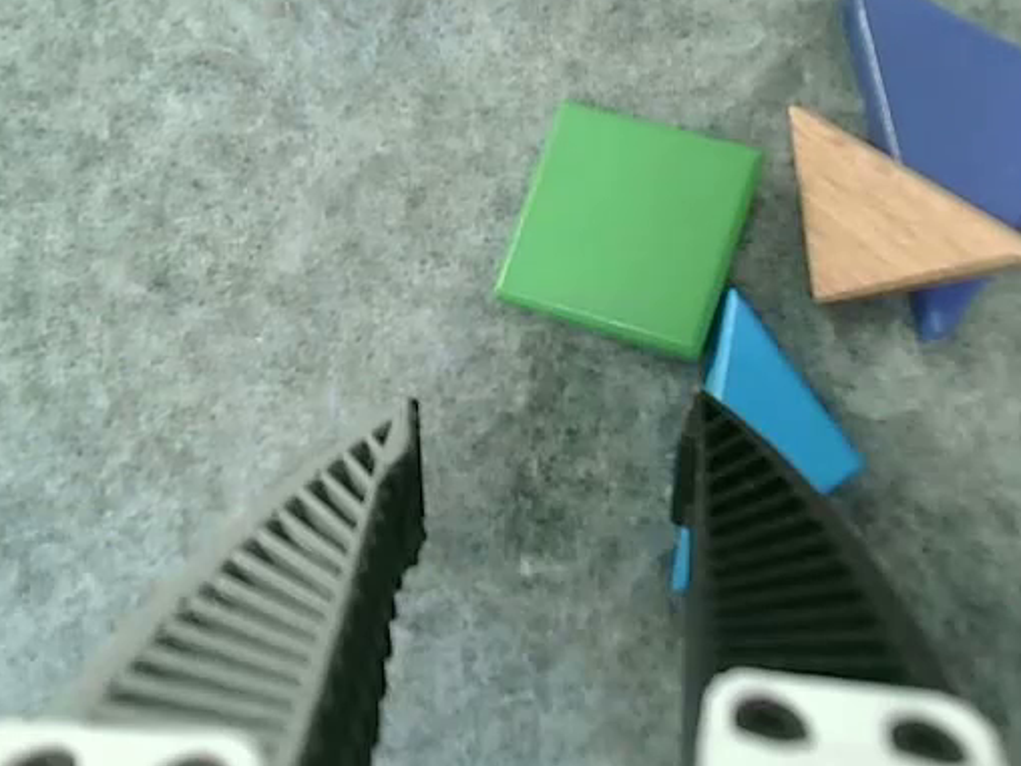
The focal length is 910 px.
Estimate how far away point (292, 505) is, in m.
0.103
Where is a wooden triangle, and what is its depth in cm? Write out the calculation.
Pixel: (893, 224)
Edge pixels: (853, 298), (923, 178)
Span in pixels = sqrt((923 - 853)^2 + (298 - 178)^2) = 139 px
Real span ≈ 1.9 cm
Distance from the camera = focal length * real span / span in pixels = 910 * 1.9 / 139 = 12.4 cm
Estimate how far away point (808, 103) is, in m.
0.147
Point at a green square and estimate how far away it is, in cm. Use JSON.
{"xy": [630, 224], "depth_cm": 13.6}
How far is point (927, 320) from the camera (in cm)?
13.4
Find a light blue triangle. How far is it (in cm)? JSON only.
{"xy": [772, 413], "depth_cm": 12.5}
